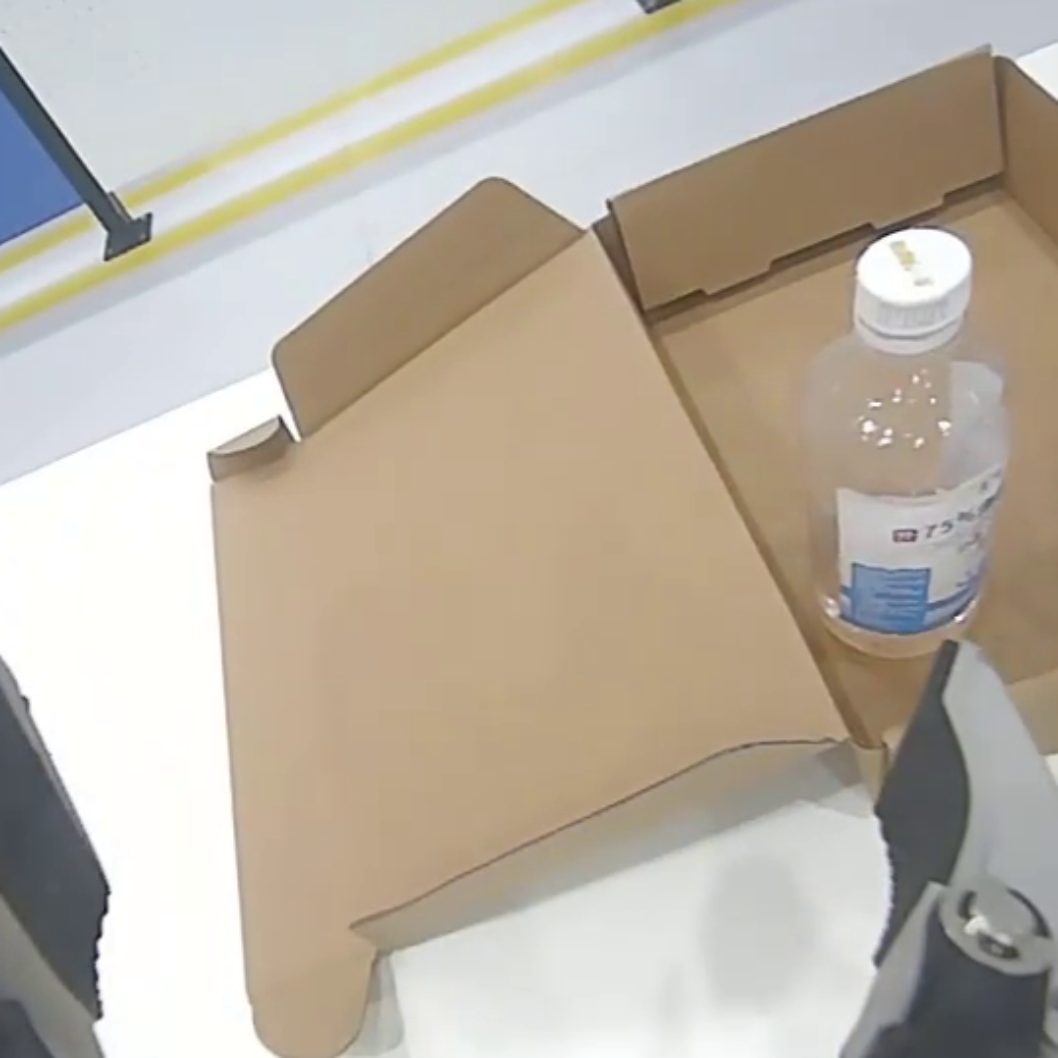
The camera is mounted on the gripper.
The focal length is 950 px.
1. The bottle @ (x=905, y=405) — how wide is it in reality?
6.0 cm.
